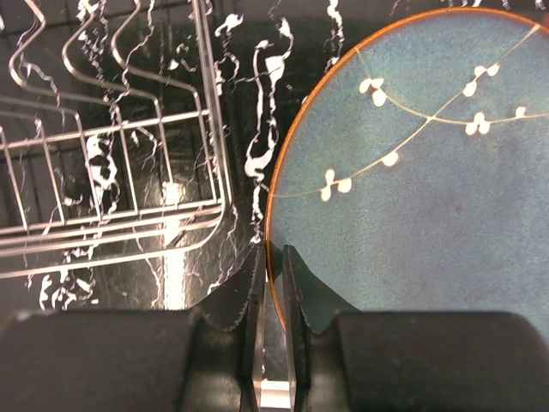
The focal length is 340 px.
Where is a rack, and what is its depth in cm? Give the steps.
Location: (107, 222)
Opposite edges: (115, 27), (115, 263)
Apparent span = 263 - 27 = 236 px
Actual span: about 18.8 cm
Depth = focal length * actual span / apparent span = 340 * 18.8 / 236 = 27.1 cm
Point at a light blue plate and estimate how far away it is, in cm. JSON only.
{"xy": [430, 221], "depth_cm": 18.1}
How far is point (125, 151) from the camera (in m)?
0.268
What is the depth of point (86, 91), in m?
0.266
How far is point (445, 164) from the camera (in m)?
0.177
